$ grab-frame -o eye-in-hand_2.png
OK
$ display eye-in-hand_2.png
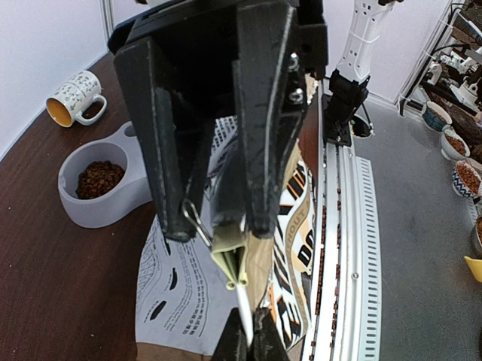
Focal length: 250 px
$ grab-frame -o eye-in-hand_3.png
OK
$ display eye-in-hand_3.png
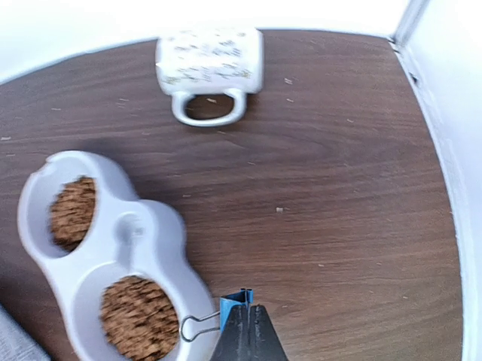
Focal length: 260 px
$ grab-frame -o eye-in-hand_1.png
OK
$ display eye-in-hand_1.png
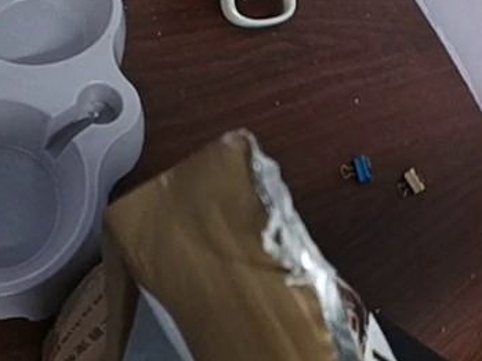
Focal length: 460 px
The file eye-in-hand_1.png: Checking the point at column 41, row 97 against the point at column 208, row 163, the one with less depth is the point at column 208, row 163.
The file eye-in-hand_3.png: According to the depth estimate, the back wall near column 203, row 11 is 38.4 cm from the camera.
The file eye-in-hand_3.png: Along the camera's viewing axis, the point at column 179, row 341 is 21.2 cm out.
